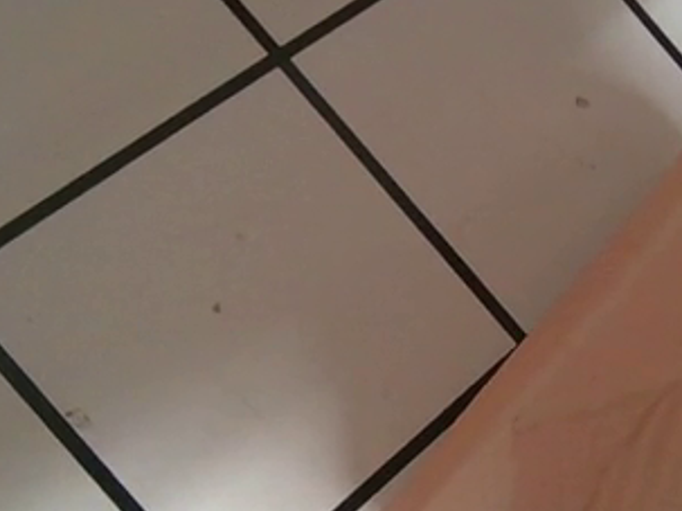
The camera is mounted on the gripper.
Q: Distance of pixel <671, 97> from the lens? Measure in cm.
A: 26.1
Q: Give me the depth of pixel <221, 77>. Measure in cm.
A: 24.1
Q: From the camera, how far is pixel <449, 246>? Measure in cm.
A: 23.5
Q: Guess how far pixel <232, 464> is from the lens. Measure in cm.
A: 21.1
Q: the depth at pixel <320, 50>? Measure in cm.
A: 24.7
Q: Can you estimate how far pixel <512, 223> is from pixel <291, 309>? Measure in cm.
A: 6.4
Q: Find the distance between pixel <320, 50> and pixel <671, 97>. Measure in cm.
A: 10.4
